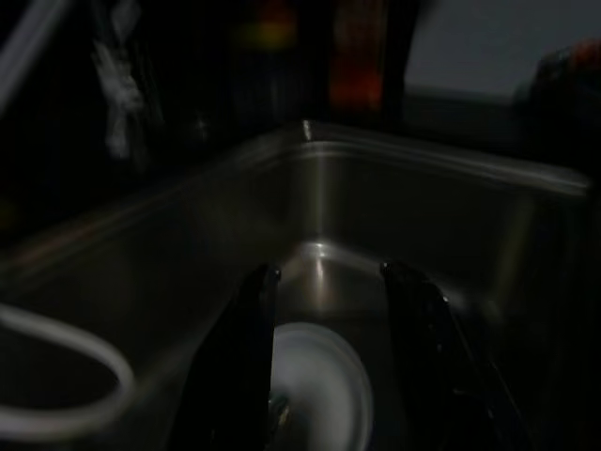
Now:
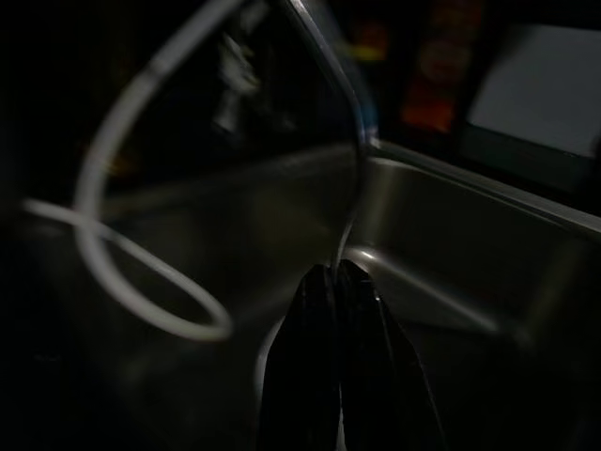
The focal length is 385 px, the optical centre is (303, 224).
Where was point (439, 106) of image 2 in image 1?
[367, 73]
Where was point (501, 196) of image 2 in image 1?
[445, 160]
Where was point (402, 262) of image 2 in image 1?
[359, 246]
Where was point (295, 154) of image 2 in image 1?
[213, 158]
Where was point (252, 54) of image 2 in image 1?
[128, 59]
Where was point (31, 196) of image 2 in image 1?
out of view
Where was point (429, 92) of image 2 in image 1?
[354, 60]
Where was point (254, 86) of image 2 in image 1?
[138, 96]
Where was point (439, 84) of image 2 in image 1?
[361, 49]
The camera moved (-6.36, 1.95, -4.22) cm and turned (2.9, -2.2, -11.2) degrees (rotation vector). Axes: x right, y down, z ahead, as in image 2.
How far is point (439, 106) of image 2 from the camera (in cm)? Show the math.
Same point in image 1: (367, 73)
Lens distortion: small
Corrected for the turn = (367, 73) rotated by (-2.9, 2.2, 11.2) degrees = (407, 110)
Disparity in x = 407 − 439 = -32 px
Pixels from centre = 407 − 303 = 104 px
Depth = (focal length × move right − pixels from centre × move ahead) ÷ disparity = (385 × (-6.36) − 104 × (-4.22)) ÷ (-32) = (-2448.6 − (-438.88)) ÷ (-32) = -2009.72 ÷ (-32) = 62.8 cm
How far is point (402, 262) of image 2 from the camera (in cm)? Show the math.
Same point in image 1: (359, 246)
Lens distortion: small
Corrected for the turn = (359, 246) rotated by (-2.9, 2.2, 11.2) degrees = (367, 278)
Disparity in x = 367 − 402 = -35 px
Pixels from centre = 367 − 303 = 64 px
Depth = (focal length × move right − pixels from centre × move ahead) ÷ disparity = (385 × (-6.36) − 64 × (-4.22)) ÷ (-35) = (-2448.6 − (-270.08)) ÷ (-35) = -2178.52 ÷ (-35) = 62.2 cm
